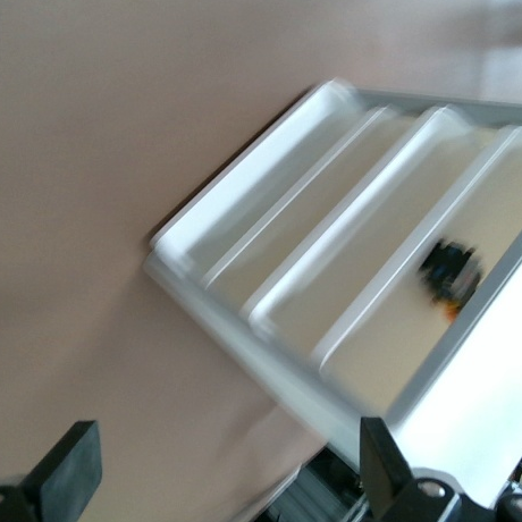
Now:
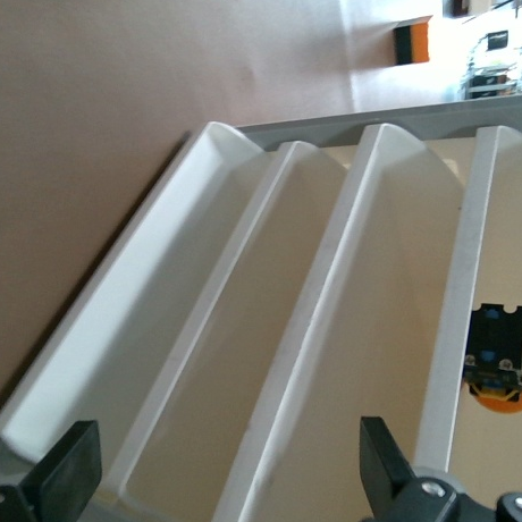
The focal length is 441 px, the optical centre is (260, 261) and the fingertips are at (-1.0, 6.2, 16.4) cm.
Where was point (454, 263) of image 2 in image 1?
[429, 213]
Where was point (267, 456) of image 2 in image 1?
[283, 286]
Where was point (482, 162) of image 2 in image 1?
[495, 150]
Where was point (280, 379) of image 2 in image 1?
[301, 251]
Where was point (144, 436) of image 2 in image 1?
[228, 261]
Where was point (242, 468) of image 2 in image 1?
[267, 284]
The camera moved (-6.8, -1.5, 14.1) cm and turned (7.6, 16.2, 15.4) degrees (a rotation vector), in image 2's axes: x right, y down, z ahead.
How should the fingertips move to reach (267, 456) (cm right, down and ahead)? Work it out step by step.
Same point in image 1: (283, 286)
Lens distortion: small
With the camera's turn undone = (283, 286) rotated by (-7.6, -16.2, -15.4) degrees = (171, 356)
Disparity in y = 356 - 456 = -100 px
Pixels from centre = 356 - 261 = 95 px
Depth = (focal length · move down - pixels from centre · move ahead) / disparity = (441 · (-1.5) - 95 · 14.1) / (-100) = (-661.5 - 1339.5) / (-100) = -2001 / (-100) = 20.0 cm
Right of the camera = (x - centre x) · depth / focal length = (267 - 260) · 20.0 / 441 = 0.3 cm
Down from the camera = (y - centre y) · depth / focal length = (456 - 261) · 20.0 / 441 = 8.8 cm
Offset = (right, down, depth) - fingertips = (0.3, 8.8, 20.0) - (-1.0, 6.2, 16.4) = (1.3, 2.6, 3.6) cm
Is that point where the fingertips would close? no
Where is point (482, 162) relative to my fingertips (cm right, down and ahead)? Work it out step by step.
Same point in image 1: (495, 150)
Lens distortion: small
With the camera's turn undone = (495, 150) rotated by (-7.6, -16.2, -15.4) degrees = (324, 182)
Disparity in x = 324 - 482 = -158 px
Pixels from centre = 324 - 260 = 64 px
Depth = (focal length · move right - pixels from centre · move ahead) / disparity = (441 · (-6.8) - 64 · 14.1) / (-158) = (-2998.8 - 902.4) / (-158) = -3901.2 / (-158) = 24.7 cm
Right of the camera ≈ 12.6 cm
Down from the camera ≈ -5.6 cm
Offset = (right, down, depth) - fingertips = (12.6, -5.6, 24.7) - (-1.0, 6.2, 16.4) = (13.6, -11.8, 8.3) cm
Is that point where the fingertips would close? no
